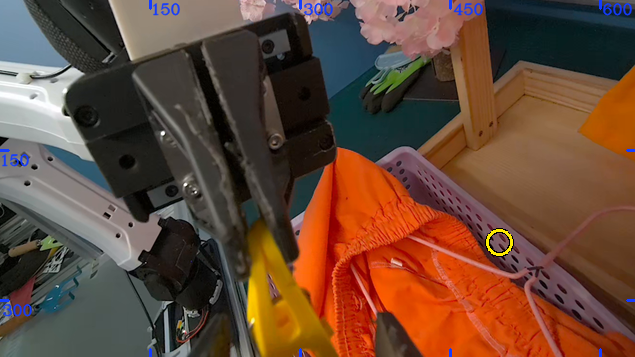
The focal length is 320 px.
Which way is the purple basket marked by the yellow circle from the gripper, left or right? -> right
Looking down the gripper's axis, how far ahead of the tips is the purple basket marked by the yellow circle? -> approx. 7.7 in
